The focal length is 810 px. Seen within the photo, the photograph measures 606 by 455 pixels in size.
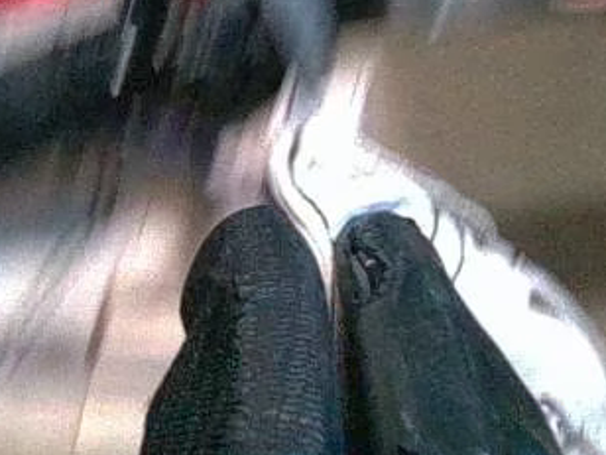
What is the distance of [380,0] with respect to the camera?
21.6 centimetres

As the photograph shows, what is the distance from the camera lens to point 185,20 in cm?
20.5

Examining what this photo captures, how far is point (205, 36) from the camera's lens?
8.14 inches

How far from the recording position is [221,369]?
0.066 metres

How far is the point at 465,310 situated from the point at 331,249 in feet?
0.065

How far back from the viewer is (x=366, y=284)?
78 millimetres

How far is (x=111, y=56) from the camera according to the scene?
0.204m

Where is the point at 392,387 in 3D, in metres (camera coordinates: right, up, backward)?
(0.007, -0.013, -0.066)

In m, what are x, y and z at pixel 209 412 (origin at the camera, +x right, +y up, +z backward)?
(-0.007, -0.014, -0.063)

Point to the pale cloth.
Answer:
(540, 355)

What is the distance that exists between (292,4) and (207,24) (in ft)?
0.075

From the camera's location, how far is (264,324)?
0.230 ft

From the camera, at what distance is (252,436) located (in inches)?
2.37
